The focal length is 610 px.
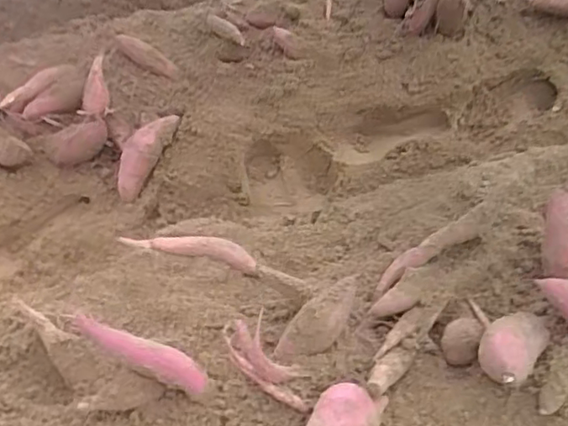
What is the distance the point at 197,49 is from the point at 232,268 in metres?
0.816

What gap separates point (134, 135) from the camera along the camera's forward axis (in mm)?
1502

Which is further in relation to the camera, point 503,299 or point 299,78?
point 299,78

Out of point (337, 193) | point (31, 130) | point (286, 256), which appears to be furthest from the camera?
point (31, 130)

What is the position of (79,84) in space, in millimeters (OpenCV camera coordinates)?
(-515, -325, 1571)

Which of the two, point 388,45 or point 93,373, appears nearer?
point 93,373

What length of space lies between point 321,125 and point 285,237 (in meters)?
0.388

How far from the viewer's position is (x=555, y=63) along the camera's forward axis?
4.770 ft

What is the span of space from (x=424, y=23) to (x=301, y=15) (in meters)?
0.315

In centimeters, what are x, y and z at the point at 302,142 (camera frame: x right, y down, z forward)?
(4.5, -17.1, 146.8)

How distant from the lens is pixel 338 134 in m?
1.463

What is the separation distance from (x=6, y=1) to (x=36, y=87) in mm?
919

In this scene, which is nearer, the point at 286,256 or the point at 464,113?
the point at 286,256

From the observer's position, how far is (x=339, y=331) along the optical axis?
92.4cm

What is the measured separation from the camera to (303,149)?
1468 mm

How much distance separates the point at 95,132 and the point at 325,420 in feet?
3.352

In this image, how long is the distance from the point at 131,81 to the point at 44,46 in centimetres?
35.7

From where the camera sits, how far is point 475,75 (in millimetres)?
1442

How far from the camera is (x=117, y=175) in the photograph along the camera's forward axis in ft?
4.968

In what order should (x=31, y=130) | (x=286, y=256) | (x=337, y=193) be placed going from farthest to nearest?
(x=31, y=130) → (x=337, y=193) → (x=286, y=256)

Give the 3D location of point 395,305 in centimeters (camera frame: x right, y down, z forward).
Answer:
(18.2, 15.1, 98.2)

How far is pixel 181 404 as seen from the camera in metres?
0.895

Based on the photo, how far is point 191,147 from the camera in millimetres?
1474
